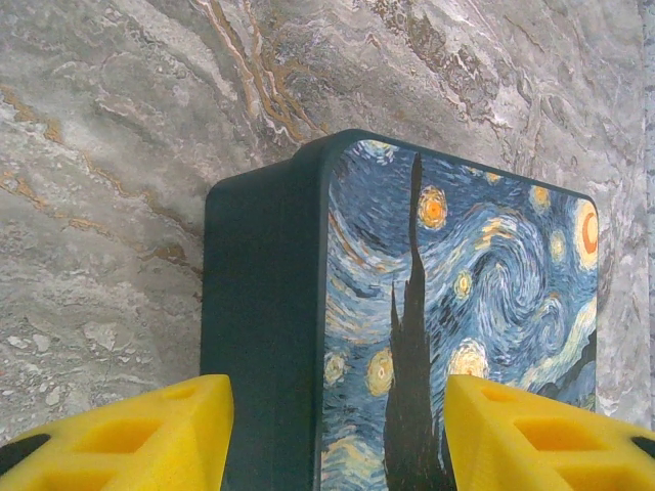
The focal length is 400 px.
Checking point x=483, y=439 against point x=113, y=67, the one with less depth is point x=483, y=439.
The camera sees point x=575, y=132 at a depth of 36.9 centimeters.
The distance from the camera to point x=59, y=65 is 12.2 centimeters.
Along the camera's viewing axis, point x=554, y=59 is 34.0 centimeters out.
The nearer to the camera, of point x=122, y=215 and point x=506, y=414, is point x=506, y=414.
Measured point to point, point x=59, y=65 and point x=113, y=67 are 1.5 centimeters apart.
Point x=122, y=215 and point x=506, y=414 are 12.5 centimeters apart.
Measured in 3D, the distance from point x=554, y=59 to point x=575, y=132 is 7.1 centimeters.
